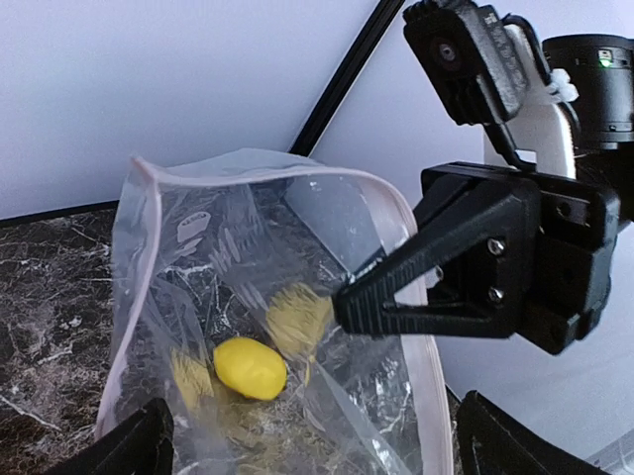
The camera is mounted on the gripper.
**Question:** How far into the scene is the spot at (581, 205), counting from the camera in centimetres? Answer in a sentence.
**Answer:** The camera sees the spot at (581, 205) at a depth of 9.5 cm.

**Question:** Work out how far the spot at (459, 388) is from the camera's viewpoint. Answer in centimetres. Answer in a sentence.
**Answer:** Relative to the camera, the spot at (459, 388) sits at a depth of 58.9 cm.

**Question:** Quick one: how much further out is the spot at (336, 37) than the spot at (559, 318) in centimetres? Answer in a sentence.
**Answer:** The additional distance from the camera to the spot at (336, 37), beyond the spot at (559, 318), is 43.6 cm.

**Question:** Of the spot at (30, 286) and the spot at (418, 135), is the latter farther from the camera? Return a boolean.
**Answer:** True

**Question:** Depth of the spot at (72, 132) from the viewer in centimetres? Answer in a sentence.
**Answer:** Looking through the camera, the spot at (72, 132) is about 35.4 cm away.

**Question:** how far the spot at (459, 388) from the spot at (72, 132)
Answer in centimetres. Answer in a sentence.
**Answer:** Going straight from the spot at (459, 388) to the spot at (72, 132) covers 78.4 cm.

